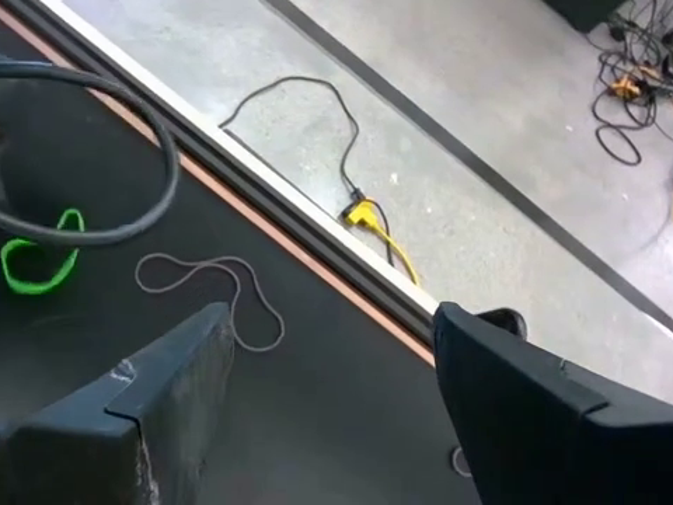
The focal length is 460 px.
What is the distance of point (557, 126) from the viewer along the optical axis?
1.935 m

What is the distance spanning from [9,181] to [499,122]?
179.5 cm

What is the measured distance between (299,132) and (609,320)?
1243 mm

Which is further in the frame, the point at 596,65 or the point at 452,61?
the point at 596,65

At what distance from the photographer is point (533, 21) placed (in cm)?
213.0

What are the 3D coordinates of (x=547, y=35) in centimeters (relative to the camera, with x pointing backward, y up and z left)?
(-213.2, 98.0, -94.8)

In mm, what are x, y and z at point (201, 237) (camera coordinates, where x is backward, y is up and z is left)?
(-358, 12, 109)

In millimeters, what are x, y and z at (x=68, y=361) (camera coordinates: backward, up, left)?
(-295, -74, 183)

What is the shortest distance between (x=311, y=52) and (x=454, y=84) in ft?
1.928

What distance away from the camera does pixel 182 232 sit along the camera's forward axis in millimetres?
355

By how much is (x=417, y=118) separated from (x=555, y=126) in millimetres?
654

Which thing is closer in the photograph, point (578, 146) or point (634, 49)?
point (578, 146)

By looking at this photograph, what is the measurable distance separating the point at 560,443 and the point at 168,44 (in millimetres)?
1600

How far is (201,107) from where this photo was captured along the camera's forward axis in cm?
135.7

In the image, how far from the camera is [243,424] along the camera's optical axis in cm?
32.3

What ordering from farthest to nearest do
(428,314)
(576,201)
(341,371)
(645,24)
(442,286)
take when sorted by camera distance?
1. (645,24)
2. (576,201)
3. (442,286)
4. (428,314)
5. (341,371)

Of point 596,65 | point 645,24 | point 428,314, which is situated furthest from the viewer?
point 645,24

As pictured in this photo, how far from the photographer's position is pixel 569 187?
1.829 meters

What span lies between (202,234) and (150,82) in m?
0.140

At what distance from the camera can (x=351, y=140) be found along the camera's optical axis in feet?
4.974

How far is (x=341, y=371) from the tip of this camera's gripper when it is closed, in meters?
0.264

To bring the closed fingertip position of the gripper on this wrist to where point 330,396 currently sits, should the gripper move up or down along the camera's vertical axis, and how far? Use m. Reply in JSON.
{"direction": "down", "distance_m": 0.093}

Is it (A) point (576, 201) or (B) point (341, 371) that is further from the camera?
(A) point (576, 201)

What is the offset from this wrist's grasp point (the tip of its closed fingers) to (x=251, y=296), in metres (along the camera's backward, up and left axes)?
(-0.247, -0.017, 0.069)

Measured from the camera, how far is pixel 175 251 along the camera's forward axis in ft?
1.137

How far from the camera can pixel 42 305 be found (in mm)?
300

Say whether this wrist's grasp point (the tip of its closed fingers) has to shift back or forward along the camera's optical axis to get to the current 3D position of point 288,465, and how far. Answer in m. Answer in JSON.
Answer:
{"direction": "forward", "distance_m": 0.215}
